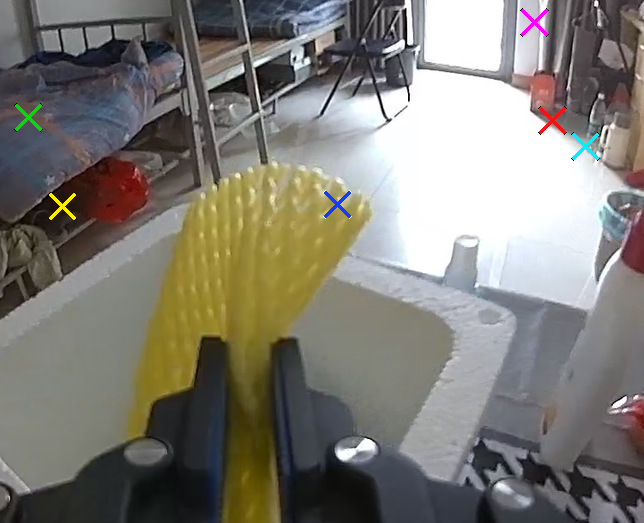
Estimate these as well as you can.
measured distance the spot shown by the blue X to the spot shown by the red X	11 feet
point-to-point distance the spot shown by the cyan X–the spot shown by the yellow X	9 feet
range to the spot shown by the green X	4 feet
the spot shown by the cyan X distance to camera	9 feet
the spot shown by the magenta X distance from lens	10 feet
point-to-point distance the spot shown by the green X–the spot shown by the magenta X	11 feet
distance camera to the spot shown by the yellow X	6 feet
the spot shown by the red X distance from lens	10 feet
